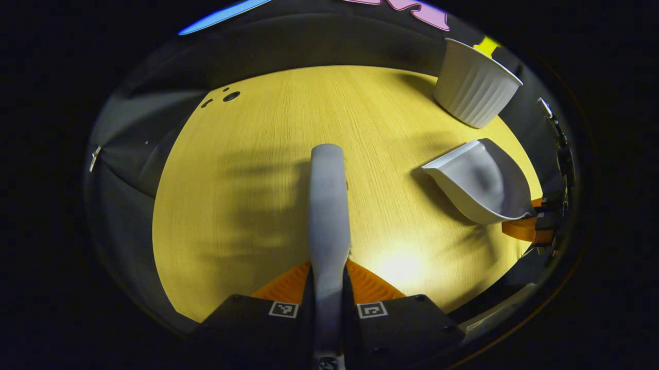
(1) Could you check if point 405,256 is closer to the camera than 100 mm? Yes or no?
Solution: no
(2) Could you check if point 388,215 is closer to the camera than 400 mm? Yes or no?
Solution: yes
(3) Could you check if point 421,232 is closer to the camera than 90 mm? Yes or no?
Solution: no
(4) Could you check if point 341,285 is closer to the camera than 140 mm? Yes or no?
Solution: yes
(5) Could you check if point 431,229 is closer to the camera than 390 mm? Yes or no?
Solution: yes
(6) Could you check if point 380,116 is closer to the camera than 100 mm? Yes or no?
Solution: no
